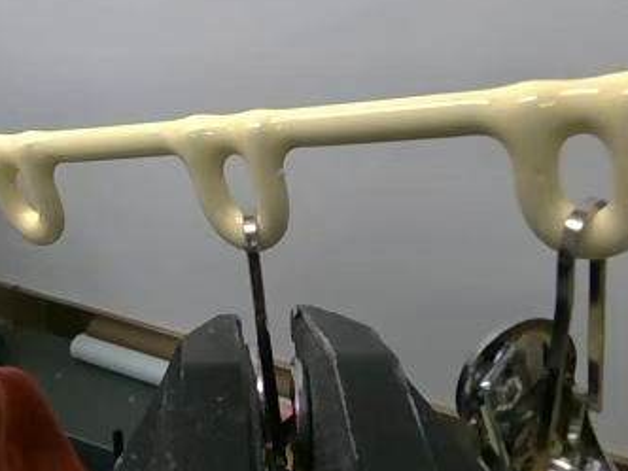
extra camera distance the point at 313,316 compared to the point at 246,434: 2.6 centimetres
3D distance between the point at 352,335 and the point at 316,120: 2.7 centimetres
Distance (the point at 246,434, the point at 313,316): 2.8 centimetres
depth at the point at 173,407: 7.2 centimetres
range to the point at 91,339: 129.3 centimetres
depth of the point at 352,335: 9.0 centimetres
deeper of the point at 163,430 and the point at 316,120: The point at 316,120
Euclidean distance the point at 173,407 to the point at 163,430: 0.3 centimetres
